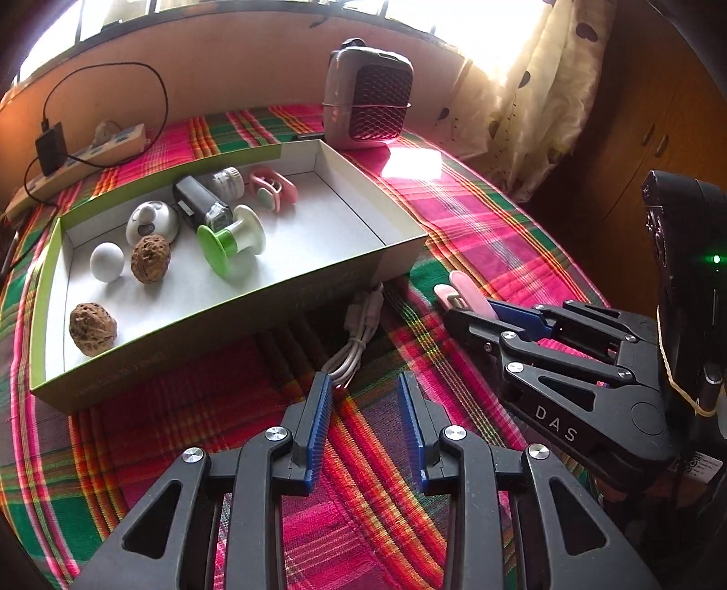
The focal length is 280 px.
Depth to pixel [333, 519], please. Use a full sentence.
The distance from the camera to pixel [333, 519] is 9cm.
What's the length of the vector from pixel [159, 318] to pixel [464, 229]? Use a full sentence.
The straight-line distance between pixel [159, 318] and pixel [464, 229] is 25cm.
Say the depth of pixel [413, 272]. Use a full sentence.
The image puts pixel [413, 272] at a depth of 19cm.
